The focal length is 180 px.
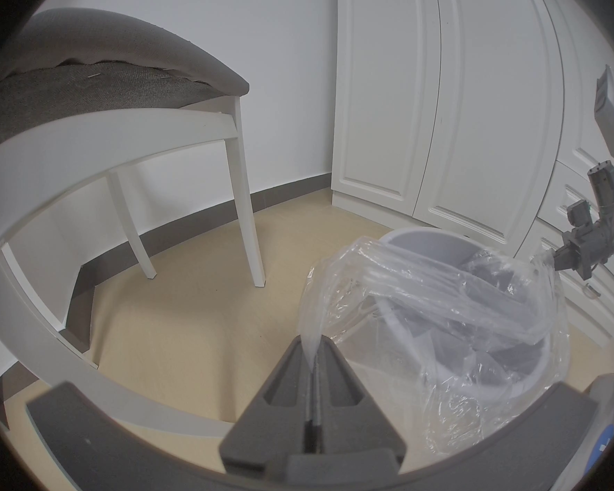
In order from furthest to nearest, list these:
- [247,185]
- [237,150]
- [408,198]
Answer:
[408,198], [247,185], [237,150]

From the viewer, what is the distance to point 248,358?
30.2cm

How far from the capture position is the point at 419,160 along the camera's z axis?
505 millimetres

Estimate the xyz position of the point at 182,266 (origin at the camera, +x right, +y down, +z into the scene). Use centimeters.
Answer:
(-40.5, 6.9, 50.9)

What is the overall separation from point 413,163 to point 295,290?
0.567 meters

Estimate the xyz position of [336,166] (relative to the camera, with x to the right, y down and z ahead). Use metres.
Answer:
(0.132, -0.359, 0.763)

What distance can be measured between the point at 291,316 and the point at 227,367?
171mm

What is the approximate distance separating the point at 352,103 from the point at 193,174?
65.9cm

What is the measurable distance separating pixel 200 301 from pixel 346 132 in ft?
2.574

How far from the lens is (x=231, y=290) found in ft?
1.454

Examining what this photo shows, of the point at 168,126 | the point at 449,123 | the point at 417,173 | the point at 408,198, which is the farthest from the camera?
the point at 408,198

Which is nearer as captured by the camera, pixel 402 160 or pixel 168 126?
pixel 168 126

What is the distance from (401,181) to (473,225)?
0.300 meters

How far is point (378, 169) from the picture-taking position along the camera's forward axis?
63.3 cm

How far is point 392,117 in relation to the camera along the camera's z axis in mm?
499

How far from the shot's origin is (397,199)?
2.056ft

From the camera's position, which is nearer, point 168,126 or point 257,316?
point 168,126

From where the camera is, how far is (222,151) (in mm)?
594

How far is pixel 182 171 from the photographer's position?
0.520 metres

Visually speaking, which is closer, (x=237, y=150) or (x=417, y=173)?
(x=237, y=150)

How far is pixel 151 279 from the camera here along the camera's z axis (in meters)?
0.453

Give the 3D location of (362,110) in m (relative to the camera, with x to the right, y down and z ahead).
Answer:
(0.209, -0.511, 0.560)

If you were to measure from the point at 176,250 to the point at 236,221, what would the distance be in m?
0.274
